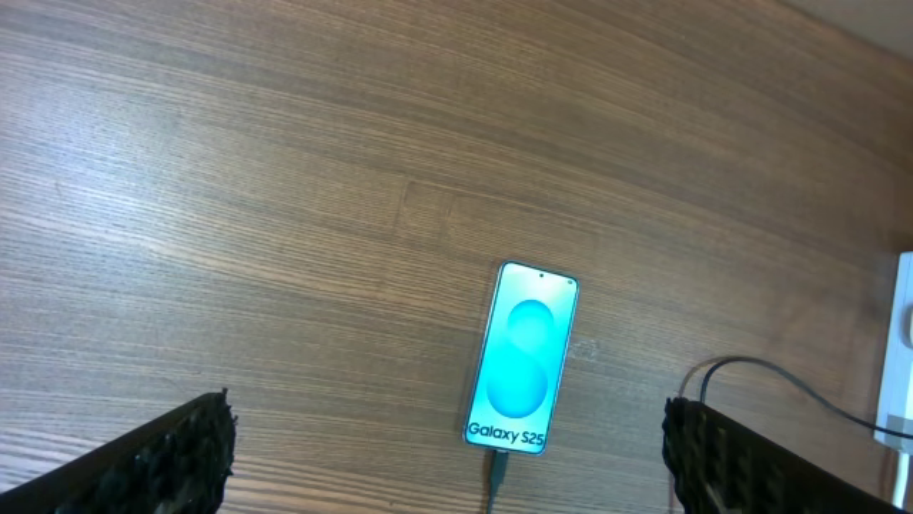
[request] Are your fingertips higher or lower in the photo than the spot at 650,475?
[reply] higher
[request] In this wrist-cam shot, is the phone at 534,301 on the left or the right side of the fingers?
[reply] right
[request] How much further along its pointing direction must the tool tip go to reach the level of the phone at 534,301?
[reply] roughly 25.1 cm
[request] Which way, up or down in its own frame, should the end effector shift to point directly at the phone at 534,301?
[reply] down
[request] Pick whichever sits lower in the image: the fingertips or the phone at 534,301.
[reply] the fingertips
